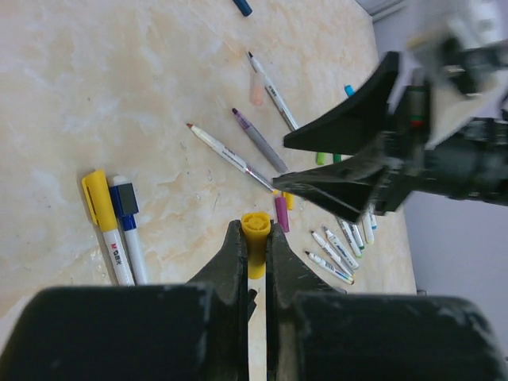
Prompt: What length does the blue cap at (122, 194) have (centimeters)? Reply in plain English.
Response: 3.3 cm, roughly.

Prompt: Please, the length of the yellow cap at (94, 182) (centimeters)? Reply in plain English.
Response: My estimate is 4.0 cm.

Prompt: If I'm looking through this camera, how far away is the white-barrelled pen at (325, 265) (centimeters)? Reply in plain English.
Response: The depth is 41.9 cm.

